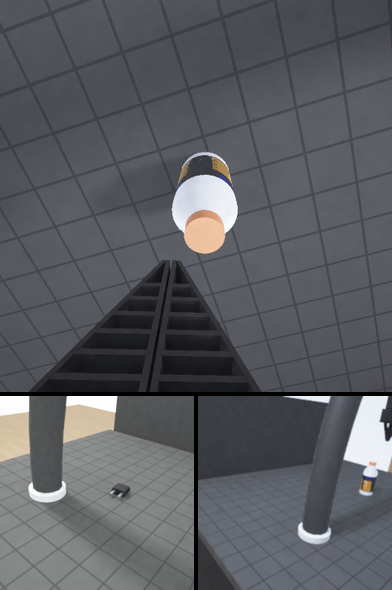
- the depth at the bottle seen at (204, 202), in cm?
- 23.8 centimeters
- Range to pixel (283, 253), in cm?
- 39.2 centimeters
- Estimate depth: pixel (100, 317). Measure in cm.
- 43.9 centimeters
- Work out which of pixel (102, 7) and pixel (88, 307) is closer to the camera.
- pixel (102, 7)
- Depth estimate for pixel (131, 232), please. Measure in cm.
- 38.7 centimeters
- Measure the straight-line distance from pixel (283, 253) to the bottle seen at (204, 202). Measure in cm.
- 20.0 centimeters
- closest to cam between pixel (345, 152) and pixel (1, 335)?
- pixel (345, 152)
